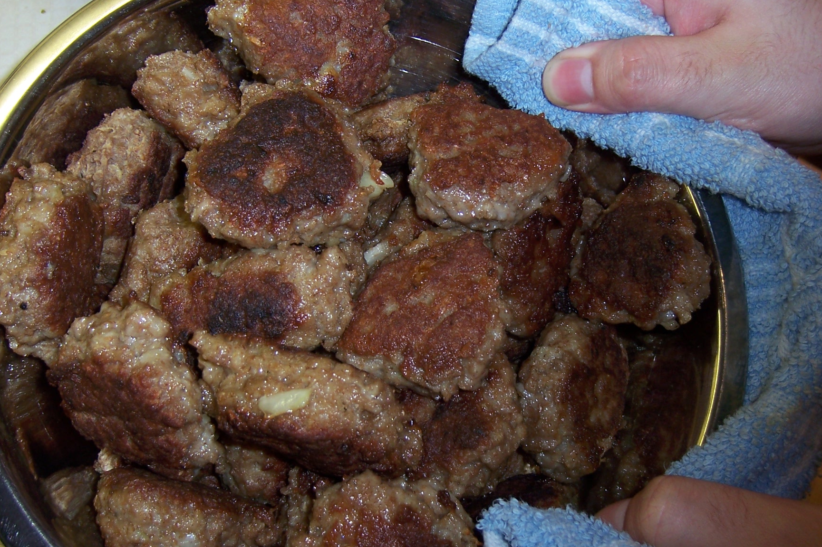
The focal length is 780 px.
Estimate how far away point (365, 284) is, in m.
0.308
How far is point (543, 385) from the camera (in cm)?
31.3
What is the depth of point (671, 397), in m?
0.312
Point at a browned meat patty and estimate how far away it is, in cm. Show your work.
Position in the image: (306, 407)
Edge pixels: (199, 361), (419, 456)
Size in pixels = sqrt((419 - 199)^2 + (456 - 361)^2) = 240 px
Actual size ≈ 8.2 cm
Depth = focal length * actual size / size in pixels = 780 * 8.2 / 240 = 26.6 cm
